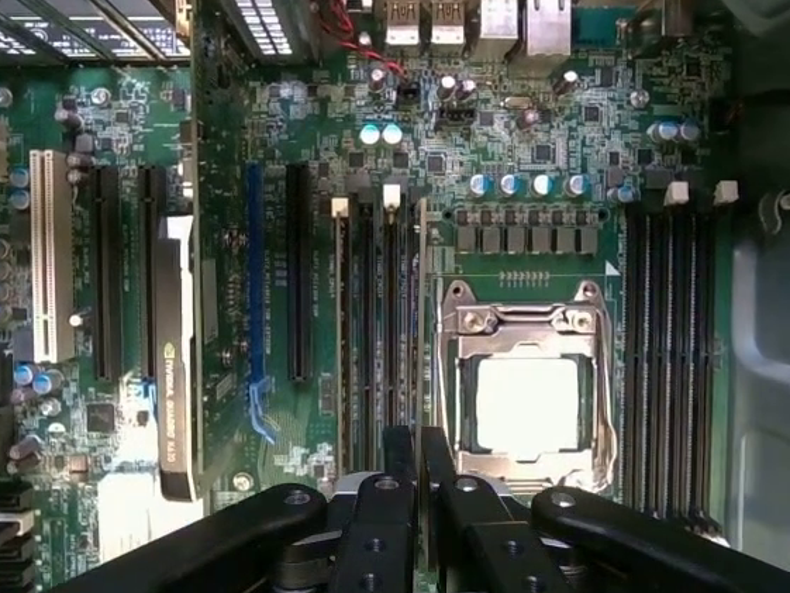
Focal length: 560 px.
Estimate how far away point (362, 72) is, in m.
0.234
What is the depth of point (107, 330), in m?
0.226
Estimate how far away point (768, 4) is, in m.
0.175
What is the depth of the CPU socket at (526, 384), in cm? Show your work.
Physical size ~ 8.2 cm
Opposite edges: (526, 303), (526, 495)
Size in the image = 495 - 303 = 192 px
Depth = focal length * physical size / size in the image = 560 * 8.2 / 192 = 23.9 cm
